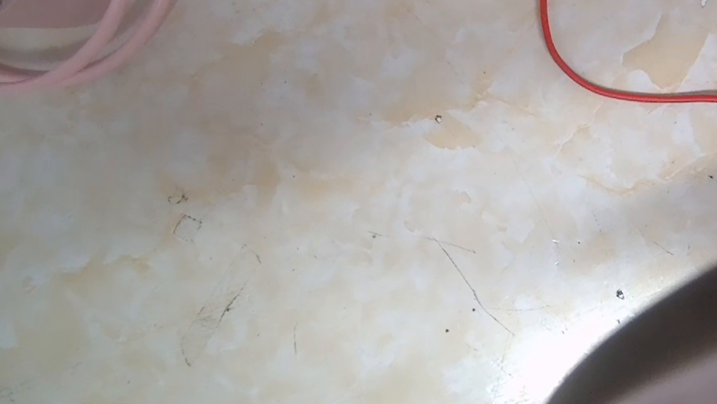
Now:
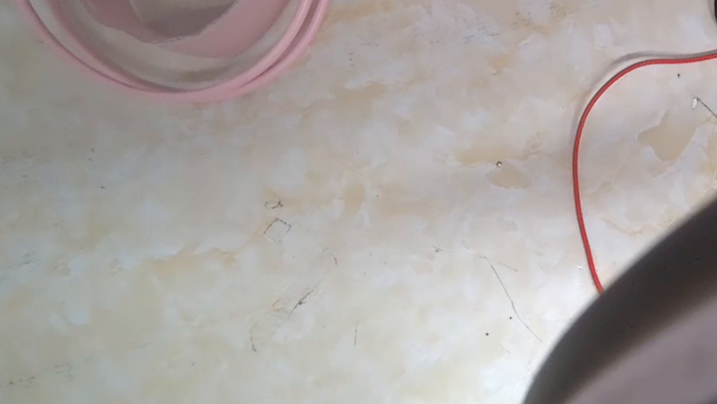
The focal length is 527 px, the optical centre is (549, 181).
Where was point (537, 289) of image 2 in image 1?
[503, 272]
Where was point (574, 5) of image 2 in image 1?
out of view
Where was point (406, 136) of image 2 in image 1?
[317, 97]
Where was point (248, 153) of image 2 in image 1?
[137, 140]
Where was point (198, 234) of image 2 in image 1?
[104, 240]
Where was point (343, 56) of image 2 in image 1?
[225, 1]
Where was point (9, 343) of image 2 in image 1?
out of view
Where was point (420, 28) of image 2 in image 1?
out of view
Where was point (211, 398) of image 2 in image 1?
out of view
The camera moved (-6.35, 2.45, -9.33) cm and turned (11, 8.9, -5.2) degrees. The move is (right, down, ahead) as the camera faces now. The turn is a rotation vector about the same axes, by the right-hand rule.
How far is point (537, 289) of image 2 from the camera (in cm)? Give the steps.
Same point in image 1: (503, 272)
Lens distortion: small, but non-square pixels can throw off triangulation
Estimated depth ≈ 34.5 cm
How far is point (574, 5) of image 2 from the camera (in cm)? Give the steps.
Same point in image 1: out of view, so can't triangulate
Estimated depth ≈ 36.6 cm
